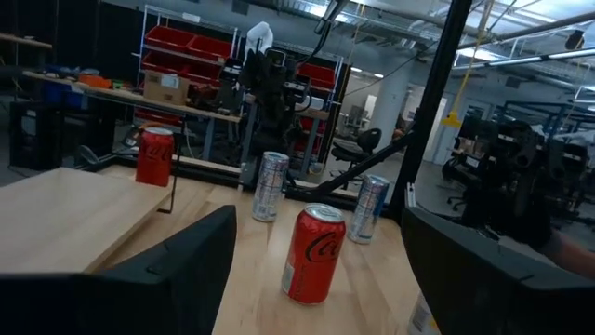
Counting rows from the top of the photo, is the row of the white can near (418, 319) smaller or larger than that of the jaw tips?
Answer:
The row number is larger for the white can near (418, 319).
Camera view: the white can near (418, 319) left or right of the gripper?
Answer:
Right, no doubt.
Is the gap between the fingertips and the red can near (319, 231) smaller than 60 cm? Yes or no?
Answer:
yes
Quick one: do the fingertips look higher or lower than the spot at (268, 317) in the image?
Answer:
In the image, the fingertips appear higher than the spot at (268, 317).
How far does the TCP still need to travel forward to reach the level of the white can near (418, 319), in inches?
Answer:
7.5 in more.
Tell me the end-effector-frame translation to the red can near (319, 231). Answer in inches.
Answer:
You'd move 0.5 in to the right, 5.4 in down and 8.6 in forward.
